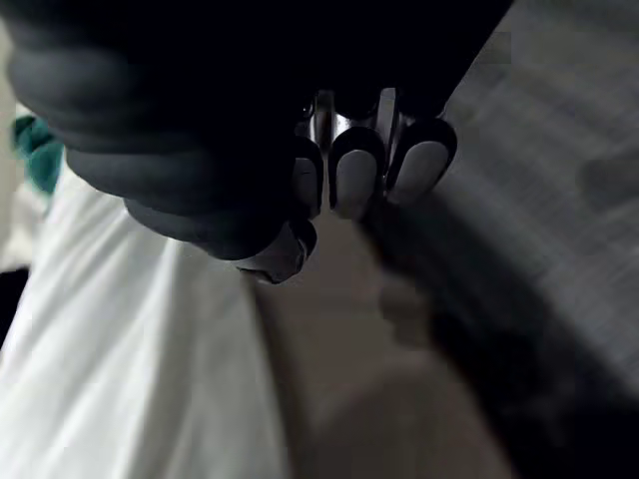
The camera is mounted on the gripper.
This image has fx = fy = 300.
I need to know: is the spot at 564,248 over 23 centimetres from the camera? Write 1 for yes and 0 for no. 1
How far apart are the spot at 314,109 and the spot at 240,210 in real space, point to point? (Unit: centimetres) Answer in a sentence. As the crow flies, the spot at 314,109 to the spot at 240,210 is 5.8 centimetres.
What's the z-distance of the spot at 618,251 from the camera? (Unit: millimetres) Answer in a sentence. The spot at 618,251 has a depth from the camera of 385 millimetres.
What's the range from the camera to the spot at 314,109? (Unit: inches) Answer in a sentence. In this image, the depth of the spot at 314,109 is roughly 4.3 inches.
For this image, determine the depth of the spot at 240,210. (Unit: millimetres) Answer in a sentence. From the viewpoint of this photo, the spot at 240,210 is 72 millimetres away.
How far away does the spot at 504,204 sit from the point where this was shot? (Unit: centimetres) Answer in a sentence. In camera coordinates, the spot at 504,204 has a depth of 50.0 centimetres.
